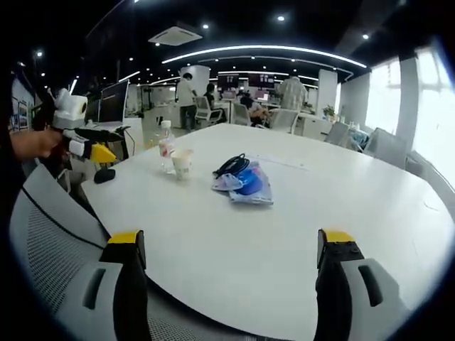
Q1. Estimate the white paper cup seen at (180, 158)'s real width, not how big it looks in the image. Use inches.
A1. It measures about 2.1in.

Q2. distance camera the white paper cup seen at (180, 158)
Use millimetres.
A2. 412mm from the camera.

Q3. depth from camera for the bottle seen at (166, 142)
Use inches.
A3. Maybe 17.3in.

